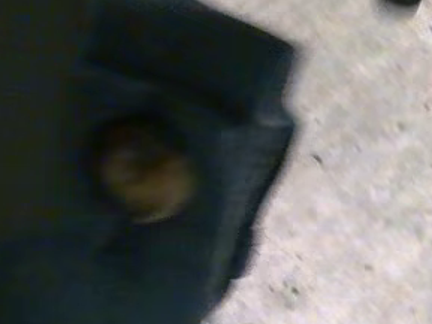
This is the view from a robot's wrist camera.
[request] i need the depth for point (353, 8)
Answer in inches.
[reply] Approximately 20.4 inches.
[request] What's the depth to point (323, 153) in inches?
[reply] Approximately 20.2 inches.
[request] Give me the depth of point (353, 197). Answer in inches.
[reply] Approximately 19.8 inches.
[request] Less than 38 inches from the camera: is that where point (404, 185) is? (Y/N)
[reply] Y.
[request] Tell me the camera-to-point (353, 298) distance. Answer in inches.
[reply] Approximately 19.4 inches.
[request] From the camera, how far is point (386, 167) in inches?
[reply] Approximately 19.5 inches.
